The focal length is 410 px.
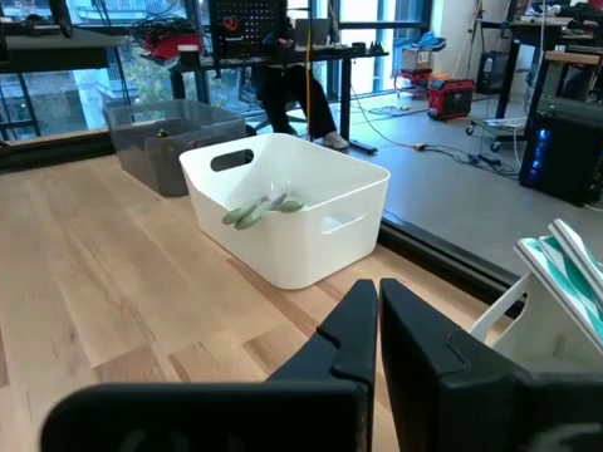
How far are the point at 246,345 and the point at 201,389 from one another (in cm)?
28.4

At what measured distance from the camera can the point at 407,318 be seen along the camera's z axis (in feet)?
0.253

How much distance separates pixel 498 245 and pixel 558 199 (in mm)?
871

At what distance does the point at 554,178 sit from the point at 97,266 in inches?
110.43

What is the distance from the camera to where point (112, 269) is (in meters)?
0.402

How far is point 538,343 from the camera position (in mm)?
254

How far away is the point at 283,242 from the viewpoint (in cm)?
33.3

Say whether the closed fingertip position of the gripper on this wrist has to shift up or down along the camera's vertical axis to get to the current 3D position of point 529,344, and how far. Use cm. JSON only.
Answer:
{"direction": "down", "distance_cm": 6.0}

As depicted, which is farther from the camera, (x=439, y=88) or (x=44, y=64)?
(x=439, y=88)

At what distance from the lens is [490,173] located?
9.367ft

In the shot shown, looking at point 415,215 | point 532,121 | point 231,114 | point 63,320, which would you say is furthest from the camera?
point 532,121

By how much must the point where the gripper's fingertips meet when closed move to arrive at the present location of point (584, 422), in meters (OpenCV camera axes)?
(0.003, -0.001, -0.075)

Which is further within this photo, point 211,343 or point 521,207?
point 521,207

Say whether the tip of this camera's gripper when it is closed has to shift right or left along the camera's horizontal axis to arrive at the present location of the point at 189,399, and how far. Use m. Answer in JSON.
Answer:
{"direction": "left", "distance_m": 0.031}

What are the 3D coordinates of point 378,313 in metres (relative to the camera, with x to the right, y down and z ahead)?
(0.017, 0.019, 0.086)

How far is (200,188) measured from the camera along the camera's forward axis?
41.4cm

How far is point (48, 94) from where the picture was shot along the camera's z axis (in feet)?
10.092

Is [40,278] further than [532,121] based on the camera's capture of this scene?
No

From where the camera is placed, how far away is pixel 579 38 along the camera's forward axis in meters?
2.659

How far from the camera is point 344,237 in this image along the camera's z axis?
0.367 metres

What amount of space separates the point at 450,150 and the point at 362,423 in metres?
3.534

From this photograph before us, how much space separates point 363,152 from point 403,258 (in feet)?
9.694

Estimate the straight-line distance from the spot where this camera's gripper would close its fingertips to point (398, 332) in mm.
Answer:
31

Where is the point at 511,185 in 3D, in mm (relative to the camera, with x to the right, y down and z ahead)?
(1449, -281, 2667)

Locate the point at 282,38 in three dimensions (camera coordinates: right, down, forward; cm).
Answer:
(-11.0, -111.0, 241.8)

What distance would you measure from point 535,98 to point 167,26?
2.531m

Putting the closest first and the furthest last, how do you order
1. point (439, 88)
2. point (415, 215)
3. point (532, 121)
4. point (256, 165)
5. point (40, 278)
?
point (40, 278) → point (256, 165) → point (415, 215) → point (532, 121) → point (439, 88)
